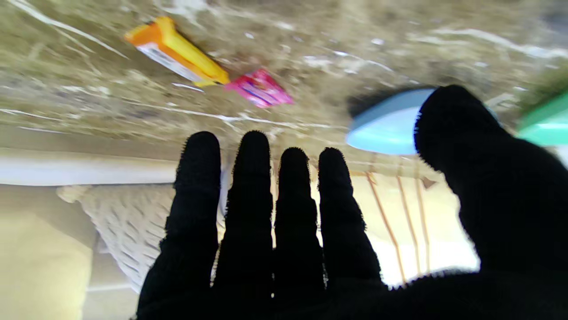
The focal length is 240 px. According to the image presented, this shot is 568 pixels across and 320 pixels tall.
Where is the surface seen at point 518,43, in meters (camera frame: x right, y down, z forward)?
(0.150, -0.073, 0.152)

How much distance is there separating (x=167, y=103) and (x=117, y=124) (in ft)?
0.38

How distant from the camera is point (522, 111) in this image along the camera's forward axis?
0.757 feet

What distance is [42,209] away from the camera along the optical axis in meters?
0.35

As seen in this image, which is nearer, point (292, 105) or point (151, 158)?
point (292, 105)

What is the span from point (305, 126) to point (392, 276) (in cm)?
41.4

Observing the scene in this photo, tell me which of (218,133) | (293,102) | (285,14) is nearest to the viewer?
(285,14)

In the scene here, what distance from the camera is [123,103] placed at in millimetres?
252

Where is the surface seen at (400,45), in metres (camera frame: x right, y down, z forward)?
(0.077, -0.074, 0.159)

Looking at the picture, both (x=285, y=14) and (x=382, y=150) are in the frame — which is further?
(x=382, y=150)

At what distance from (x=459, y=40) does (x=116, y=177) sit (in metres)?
0.46

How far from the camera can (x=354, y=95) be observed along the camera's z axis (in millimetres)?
221

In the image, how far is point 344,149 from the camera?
0.37 m

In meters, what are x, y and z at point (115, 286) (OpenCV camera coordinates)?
(-0.256, 0.194, 0.362)

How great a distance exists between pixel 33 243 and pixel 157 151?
20.3 cm

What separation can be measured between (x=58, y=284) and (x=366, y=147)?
45.9cm

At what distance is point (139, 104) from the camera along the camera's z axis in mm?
253

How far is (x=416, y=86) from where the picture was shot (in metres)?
0.20

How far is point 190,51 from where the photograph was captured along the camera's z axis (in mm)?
166

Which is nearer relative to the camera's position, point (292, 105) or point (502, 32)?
point (502, 32)

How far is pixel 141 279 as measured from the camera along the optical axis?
37.5cm

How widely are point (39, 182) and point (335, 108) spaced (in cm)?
44.3

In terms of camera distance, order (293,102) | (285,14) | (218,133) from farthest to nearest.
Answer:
(218,133)
(293,102)
(285,14)
